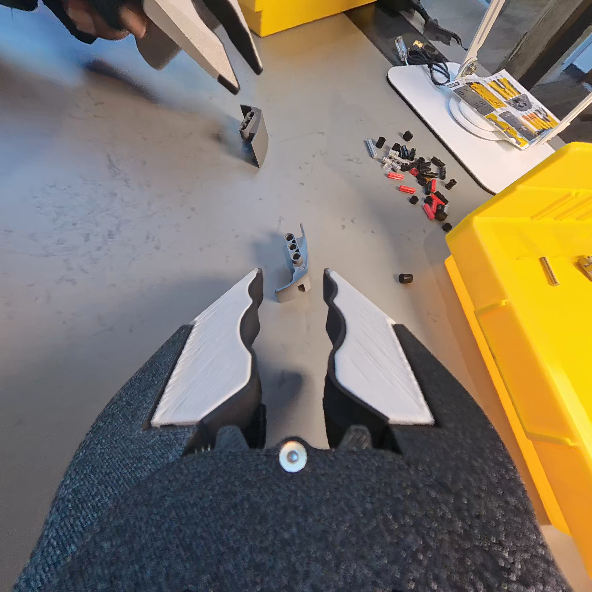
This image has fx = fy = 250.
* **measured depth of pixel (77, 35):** 8.3 inches
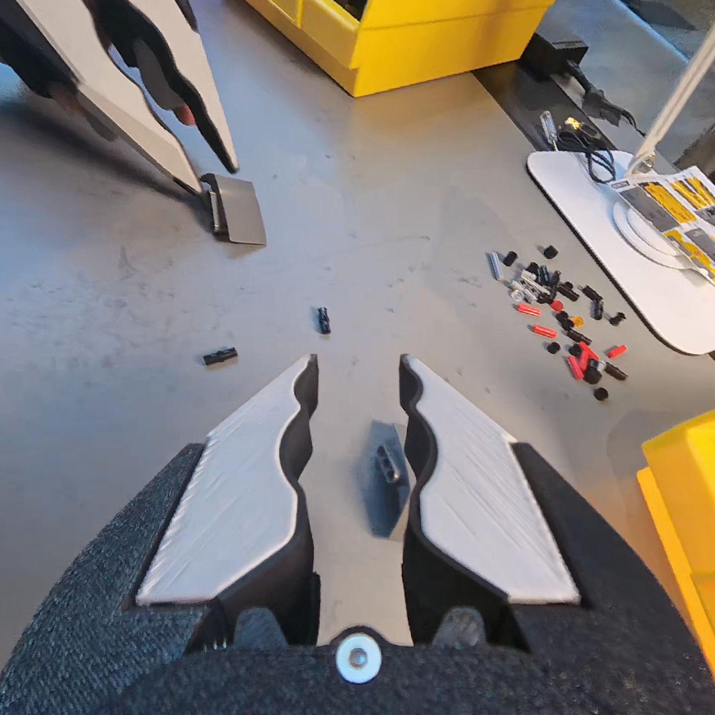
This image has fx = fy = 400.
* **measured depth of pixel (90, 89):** 8.1 inches
